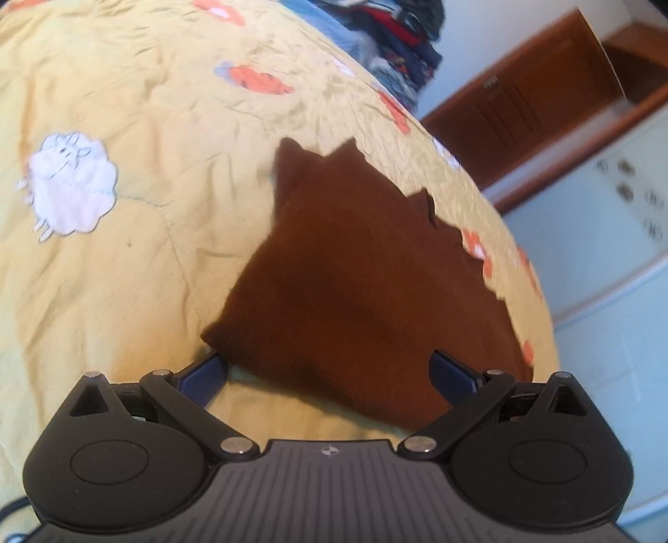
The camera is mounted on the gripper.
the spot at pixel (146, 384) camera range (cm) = 8.1
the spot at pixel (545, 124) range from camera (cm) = 208.4
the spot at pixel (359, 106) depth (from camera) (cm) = 42.0
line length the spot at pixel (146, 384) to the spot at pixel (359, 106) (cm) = 46.0
